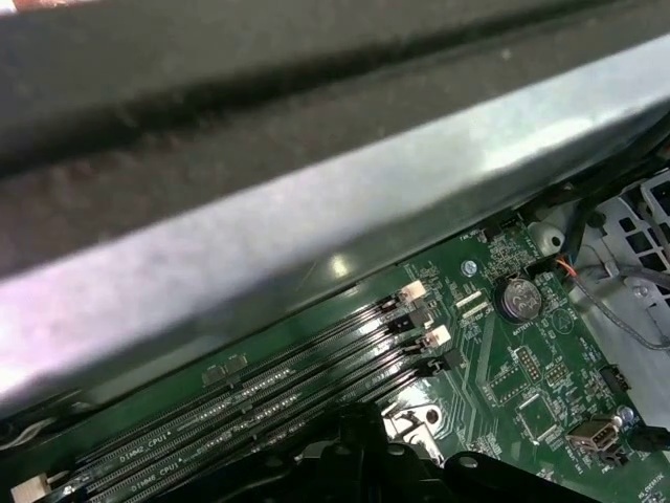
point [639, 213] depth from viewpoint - 0.22 m
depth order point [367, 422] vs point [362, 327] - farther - Point [362, 327]
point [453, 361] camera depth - 0.17 m
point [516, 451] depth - 0.18 m
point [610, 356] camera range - 0.22 m
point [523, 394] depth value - 0.19 m
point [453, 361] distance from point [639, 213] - 0.14 m
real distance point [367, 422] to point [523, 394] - 0.09 m
